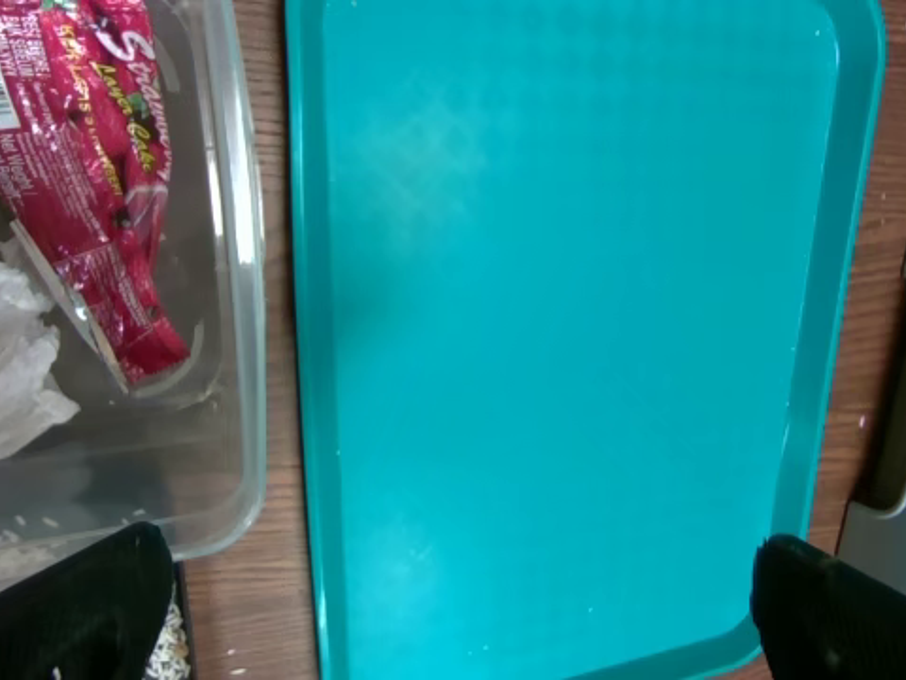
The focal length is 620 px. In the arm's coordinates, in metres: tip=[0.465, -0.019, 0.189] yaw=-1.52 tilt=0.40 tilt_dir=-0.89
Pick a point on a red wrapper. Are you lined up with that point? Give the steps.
Red wrapper: at (44, 63)
Spot straight below the gripper: (322, 323)
Gap right in the image ≈ -0.089 m
Gap up in the image ≈ 0.098 m
Image right, in the arm's axes = (cos(yaw), sin(yaw)) = (cos(-1.52), sin(-1.52)) = (0.051, -0.999)
Image up, in the arm's axes = (-sin(yaw), cos(yaw)) = (0.999, 0.051)
Move = gap right × image right + gap up × image up = -0.089 × (0.051, -0.999) + 0.098 × (0.999, 0.051) = (0.093, 0.094) m
Goal = tip + move = (0.465, -0.019) + (0.093, 0.094) = (0.558, 0.075) m
Distance to move = √(0.093² + 0.094²) = 0.132 m
Lined up (within 0.02 m)? 0.132 ≥ 0.02, so no
